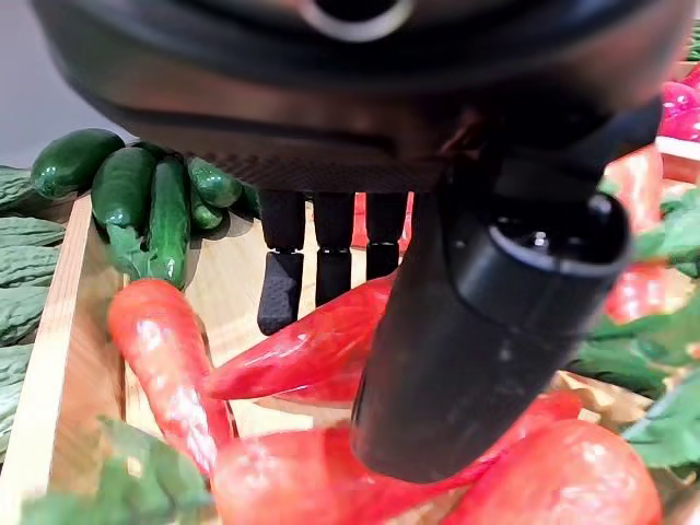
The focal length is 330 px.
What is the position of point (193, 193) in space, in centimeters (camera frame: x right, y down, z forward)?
(-15.5, -7.4, 30.2)

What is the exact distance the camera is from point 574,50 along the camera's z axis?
0.041 metres

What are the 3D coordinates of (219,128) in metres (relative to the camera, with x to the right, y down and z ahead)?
(-0.025, -0.025, 0.057)

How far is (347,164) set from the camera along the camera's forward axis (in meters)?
0.069

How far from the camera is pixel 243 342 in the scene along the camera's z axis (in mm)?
196

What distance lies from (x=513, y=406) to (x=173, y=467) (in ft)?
0.415

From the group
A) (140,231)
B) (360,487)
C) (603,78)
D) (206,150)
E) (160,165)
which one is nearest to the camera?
(603,78)

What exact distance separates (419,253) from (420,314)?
0.012 meters

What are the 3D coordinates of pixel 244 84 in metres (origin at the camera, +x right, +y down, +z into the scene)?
(-0.017, -0.026, 0.047)

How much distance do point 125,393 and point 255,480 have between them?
4.30 inches

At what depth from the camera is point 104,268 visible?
0.731ft

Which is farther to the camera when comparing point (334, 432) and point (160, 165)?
point (160, 165)

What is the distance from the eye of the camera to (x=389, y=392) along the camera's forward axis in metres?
0.077

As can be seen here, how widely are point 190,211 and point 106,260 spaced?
0.259 feet

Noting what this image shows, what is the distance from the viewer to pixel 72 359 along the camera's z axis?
14.8 cm

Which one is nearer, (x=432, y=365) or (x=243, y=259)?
(x=432, y=365)

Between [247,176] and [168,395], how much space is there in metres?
0.112

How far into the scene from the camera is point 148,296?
0.568 feet

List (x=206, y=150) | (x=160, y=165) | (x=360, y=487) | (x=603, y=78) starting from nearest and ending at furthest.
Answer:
(x=603, y=78)
(x=206, y=150)
(x=360, y=487)
(x=160, y=165)

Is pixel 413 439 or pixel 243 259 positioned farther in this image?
pixel 243 259

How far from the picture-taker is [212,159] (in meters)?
0.070

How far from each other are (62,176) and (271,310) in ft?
0.927

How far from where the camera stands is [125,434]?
0.130m
